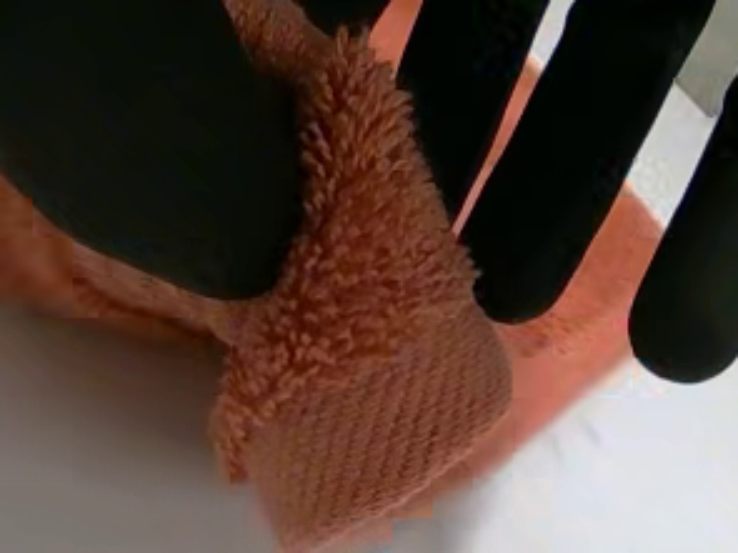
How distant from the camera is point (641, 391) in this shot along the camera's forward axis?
29.4cm

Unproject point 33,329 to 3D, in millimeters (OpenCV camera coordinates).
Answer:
(-57, 9, 167)

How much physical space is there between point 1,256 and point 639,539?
0.542 feet

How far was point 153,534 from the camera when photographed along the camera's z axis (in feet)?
0.509

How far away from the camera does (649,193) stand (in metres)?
0.418

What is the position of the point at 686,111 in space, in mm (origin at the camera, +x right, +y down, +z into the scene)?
(179, -92, 560)

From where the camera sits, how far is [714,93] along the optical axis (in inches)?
23.03

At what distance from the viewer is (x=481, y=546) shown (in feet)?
0.663

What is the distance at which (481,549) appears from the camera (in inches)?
7.94

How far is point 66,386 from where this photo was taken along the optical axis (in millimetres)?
164

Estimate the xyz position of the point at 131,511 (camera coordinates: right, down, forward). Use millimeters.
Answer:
(-38, 38, 155)

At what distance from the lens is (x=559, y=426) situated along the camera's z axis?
251mm

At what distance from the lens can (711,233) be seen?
120 mm
